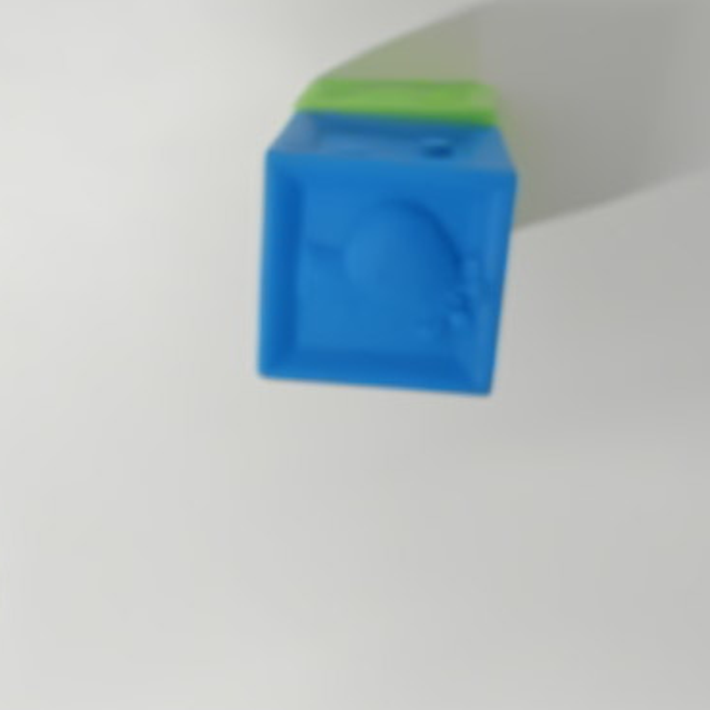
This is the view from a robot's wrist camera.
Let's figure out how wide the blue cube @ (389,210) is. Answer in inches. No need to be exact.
2 inches
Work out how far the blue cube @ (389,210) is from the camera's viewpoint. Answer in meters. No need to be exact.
0.21 meters
